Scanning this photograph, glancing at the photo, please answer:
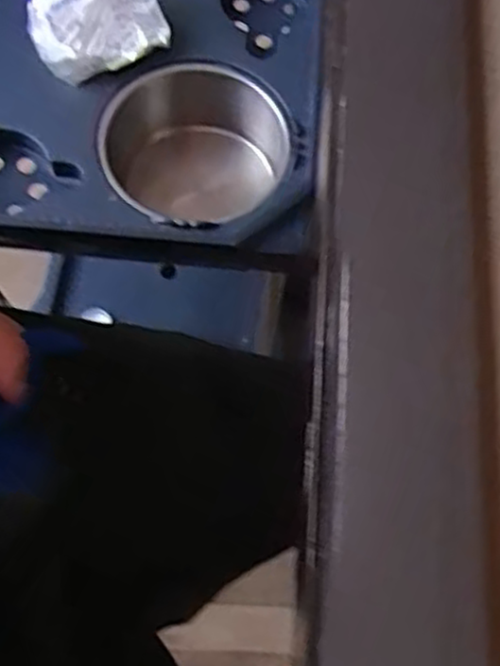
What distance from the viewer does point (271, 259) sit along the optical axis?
2.095 ft

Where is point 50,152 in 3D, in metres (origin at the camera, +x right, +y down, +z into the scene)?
(-0.183, -0.166, 0.696)

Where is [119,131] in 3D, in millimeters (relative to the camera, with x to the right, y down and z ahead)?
(-125, -193, 726)

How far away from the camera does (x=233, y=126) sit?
0.77 m

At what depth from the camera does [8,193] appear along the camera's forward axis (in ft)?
2.28

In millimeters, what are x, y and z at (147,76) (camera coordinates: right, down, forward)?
(-96, -242, 711)

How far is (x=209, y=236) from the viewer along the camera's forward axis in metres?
0.65

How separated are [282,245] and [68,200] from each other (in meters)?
0.21

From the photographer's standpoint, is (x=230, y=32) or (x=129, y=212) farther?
(x=230, y=32)

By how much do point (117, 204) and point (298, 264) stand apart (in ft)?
0.56

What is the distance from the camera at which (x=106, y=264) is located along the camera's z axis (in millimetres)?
1080

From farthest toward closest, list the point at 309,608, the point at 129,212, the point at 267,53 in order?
the point at 267,53 > the point at 129,212 > the point at 309,608

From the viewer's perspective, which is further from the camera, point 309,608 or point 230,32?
point 230,32

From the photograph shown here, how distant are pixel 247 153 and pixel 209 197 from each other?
2.51 inches

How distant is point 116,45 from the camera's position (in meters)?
0.71

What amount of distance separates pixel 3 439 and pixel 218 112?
50.5 cm

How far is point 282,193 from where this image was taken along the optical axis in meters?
0.66

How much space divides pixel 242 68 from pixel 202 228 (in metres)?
0.18

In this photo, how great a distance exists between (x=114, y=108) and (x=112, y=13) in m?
0.09

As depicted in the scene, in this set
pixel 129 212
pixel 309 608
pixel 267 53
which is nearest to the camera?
pixel 309 608

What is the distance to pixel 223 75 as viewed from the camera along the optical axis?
0.72 m

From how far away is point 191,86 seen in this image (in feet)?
2.43

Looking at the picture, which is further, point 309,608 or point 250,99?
point 250,99
